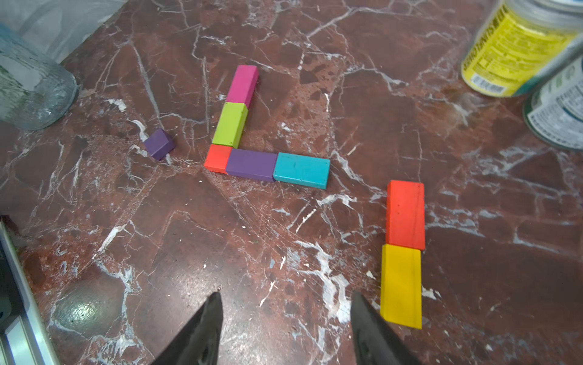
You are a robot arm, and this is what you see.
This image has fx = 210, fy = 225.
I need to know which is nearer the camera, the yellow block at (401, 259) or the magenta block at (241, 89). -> the yellow block
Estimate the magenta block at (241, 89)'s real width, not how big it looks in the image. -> Best guess: 3.3 cm.
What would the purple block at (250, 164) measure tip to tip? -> Estimated 5.8 cm.
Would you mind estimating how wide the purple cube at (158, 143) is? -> roughly 3.5 cm
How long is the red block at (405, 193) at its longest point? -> Around 5.9 cm long.
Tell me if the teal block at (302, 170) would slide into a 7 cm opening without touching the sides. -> yes
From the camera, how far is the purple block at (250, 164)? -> 24.3 cm or so.
